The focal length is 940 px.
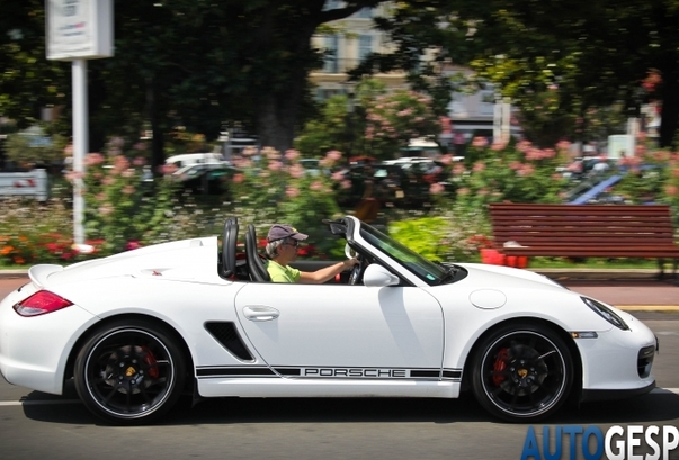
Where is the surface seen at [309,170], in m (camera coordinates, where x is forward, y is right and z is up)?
(12.60, -0.41, 0.80)

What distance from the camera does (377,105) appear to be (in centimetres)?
1711

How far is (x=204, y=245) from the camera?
628 cm

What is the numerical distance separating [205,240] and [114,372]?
1.24 metres

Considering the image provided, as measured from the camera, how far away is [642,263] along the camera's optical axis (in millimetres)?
12724

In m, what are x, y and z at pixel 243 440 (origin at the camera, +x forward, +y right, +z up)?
(5.46, -0.56, -1.23)

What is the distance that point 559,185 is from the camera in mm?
12901

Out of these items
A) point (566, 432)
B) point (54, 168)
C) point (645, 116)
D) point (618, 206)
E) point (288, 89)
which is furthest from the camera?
point (645, 116)

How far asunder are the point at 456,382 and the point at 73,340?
7.65ft

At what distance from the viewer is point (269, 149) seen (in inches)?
494

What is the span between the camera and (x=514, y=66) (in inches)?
728

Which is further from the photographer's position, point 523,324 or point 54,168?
point 54,168

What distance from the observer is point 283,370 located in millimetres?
5661

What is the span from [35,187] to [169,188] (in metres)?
2.24

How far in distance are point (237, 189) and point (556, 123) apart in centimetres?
1329

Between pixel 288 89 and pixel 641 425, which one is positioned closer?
pixel 641 425

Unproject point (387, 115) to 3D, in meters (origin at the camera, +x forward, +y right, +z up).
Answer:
(16.81, 0.87, 2.07)

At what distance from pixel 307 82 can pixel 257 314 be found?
13.2 m

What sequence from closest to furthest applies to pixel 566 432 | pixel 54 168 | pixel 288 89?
1. pixel 566 432
2. pixel 288 89
3. pixel 54 168

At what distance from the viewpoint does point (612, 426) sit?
578cm

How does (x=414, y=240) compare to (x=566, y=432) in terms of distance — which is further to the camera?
(x=414, y=240)

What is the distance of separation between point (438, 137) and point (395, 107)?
3.09 ft

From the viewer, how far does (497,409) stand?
5733 millimetres
